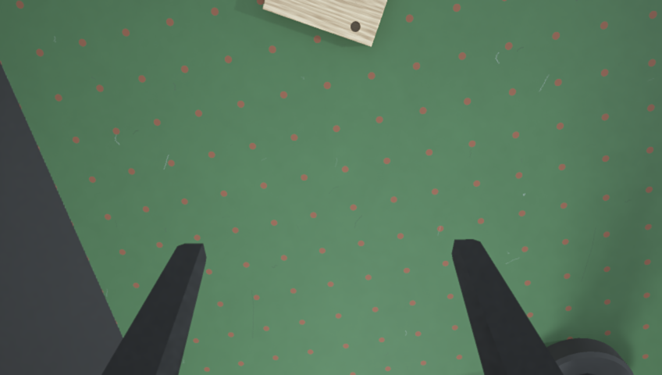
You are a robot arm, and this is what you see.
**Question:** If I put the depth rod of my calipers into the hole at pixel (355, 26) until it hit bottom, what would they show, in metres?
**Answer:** 0.007 metres.

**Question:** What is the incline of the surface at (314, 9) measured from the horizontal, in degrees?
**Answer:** 0 deg.

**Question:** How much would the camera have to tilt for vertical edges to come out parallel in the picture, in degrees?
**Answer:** 70 deg.

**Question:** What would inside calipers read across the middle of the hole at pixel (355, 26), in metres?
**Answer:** 0.007 metres.

